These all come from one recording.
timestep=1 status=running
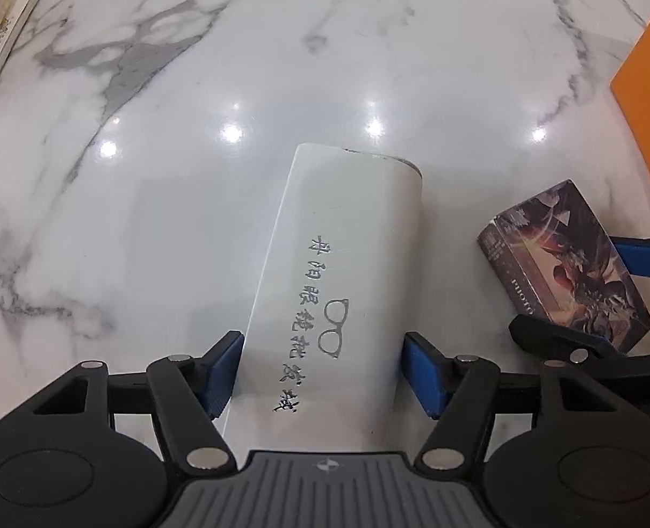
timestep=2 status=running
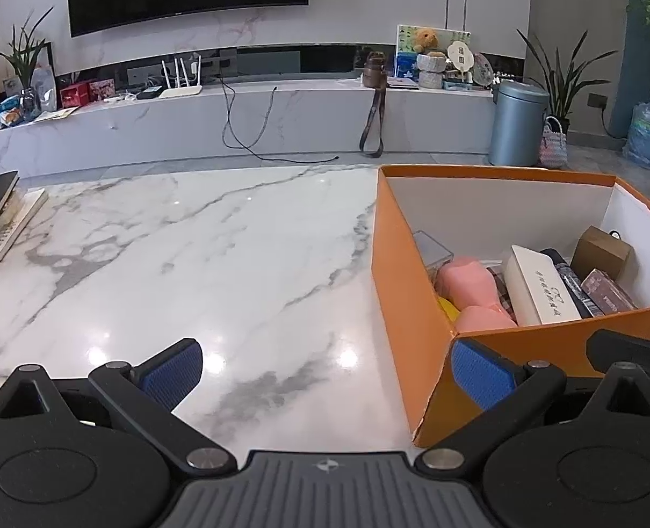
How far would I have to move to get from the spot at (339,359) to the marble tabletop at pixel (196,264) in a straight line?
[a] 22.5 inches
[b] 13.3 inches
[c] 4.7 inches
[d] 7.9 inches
d
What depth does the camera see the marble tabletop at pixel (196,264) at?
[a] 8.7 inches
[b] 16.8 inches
b
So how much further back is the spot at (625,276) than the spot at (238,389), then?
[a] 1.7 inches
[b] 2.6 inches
b
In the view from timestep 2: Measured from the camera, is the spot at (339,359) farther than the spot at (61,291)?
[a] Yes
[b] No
b
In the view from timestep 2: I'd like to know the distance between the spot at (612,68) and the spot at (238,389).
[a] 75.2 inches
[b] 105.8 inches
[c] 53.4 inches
b
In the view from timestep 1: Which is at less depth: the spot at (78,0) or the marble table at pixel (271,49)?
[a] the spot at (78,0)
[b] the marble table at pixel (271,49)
b
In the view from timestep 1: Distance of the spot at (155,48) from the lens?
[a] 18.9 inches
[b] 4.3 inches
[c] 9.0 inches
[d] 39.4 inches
c
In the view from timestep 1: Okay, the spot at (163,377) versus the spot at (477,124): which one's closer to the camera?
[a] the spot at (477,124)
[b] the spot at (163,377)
b
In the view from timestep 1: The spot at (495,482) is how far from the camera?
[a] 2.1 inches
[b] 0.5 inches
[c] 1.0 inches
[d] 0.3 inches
a
